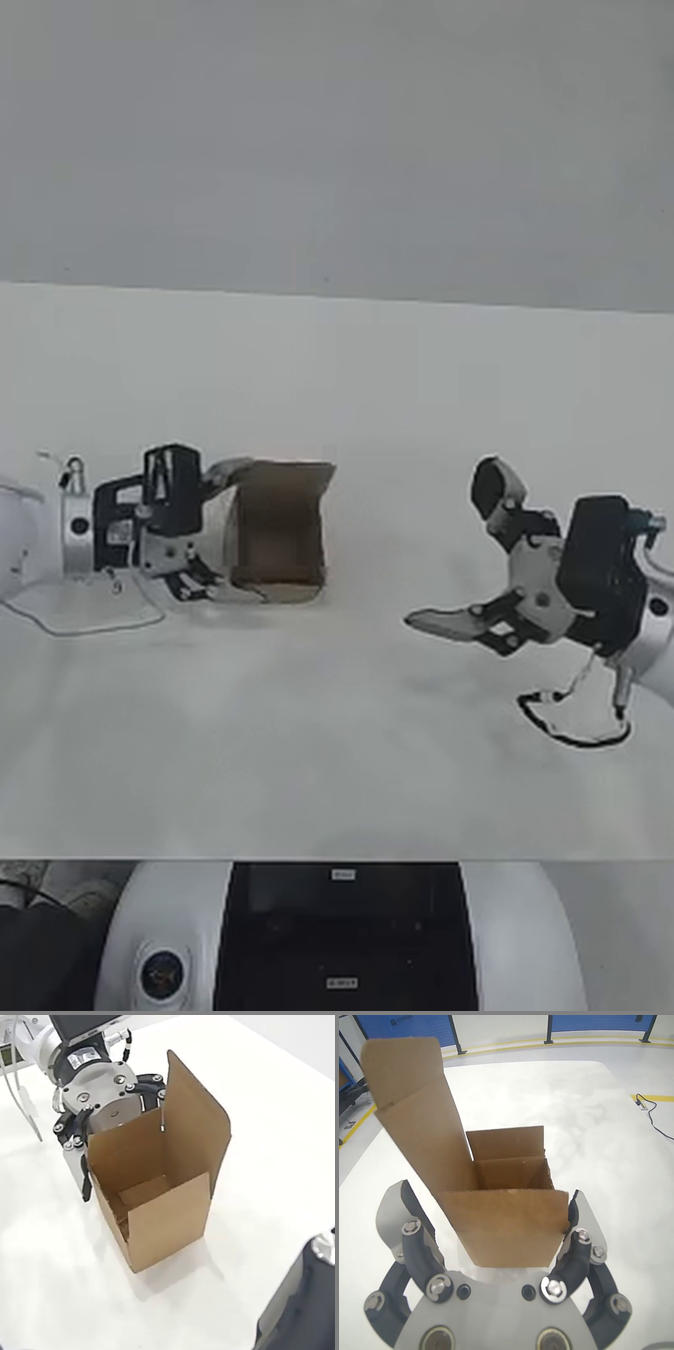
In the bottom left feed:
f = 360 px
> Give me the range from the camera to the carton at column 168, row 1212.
It's roughly 0.300 metres from the lens.
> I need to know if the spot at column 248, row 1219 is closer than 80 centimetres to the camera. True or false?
true
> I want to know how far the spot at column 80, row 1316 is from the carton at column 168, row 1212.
Looks like 0.130 metres.
